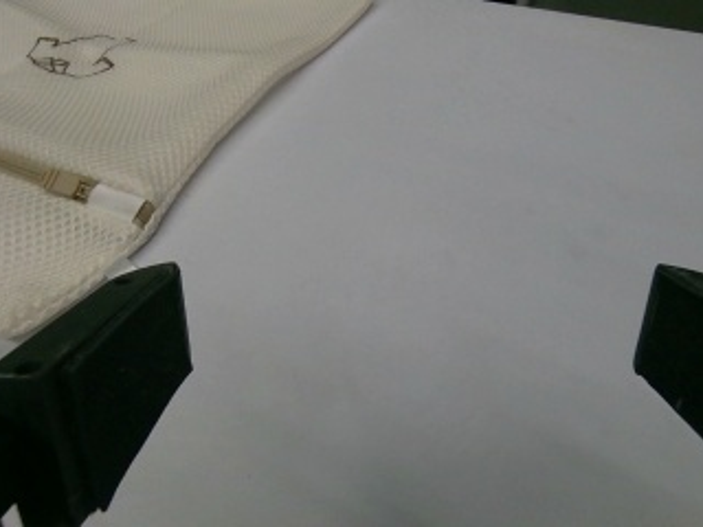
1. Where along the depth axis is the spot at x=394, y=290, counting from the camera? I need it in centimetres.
19.4
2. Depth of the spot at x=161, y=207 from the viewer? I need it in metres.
0.223
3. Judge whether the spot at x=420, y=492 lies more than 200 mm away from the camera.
No
